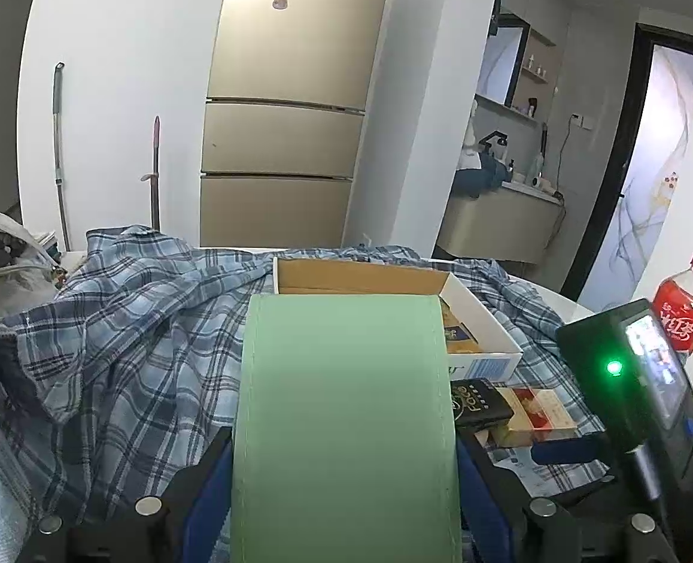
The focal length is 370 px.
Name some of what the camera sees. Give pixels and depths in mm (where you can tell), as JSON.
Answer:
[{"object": "flat pale green pouch", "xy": [346, 436], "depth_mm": 105}, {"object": "plaid cloth", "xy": [119, 352], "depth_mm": 268}, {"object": "cardboard box", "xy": [478, 316], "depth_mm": 427}, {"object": "red soda bottle", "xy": [681, 304]}]

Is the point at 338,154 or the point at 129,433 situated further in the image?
the point at 338,154

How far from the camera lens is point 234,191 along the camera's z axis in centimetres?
116.4

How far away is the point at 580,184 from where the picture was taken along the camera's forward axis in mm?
1858

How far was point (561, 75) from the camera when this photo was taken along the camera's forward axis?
6.065 feet

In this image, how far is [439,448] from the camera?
10.3cm

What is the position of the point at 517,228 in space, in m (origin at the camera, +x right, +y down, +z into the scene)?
(0.882, -0.299, 1.762)

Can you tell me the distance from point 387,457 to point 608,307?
87.59 inches

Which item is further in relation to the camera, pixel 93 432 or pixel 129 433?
pixel 129 433

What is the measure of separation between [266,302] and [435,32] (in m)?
1.513

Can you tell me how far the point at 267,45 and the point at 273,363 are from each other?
3.838 feet

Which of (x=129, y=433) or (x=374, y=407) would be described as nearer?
(x=374, y=407)

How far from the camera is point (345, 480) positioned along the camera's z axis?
9.7 cm

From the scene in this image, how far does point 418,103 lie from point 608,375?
145.7cm

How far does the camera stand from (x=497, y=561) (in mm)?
59

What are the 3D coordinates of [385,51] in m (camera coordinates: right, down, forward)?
(0.185, -1.128, 1.533)

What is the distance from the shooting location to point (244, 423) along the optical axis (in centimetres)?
10.5

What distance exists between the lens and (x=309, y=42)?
1001 millimetres
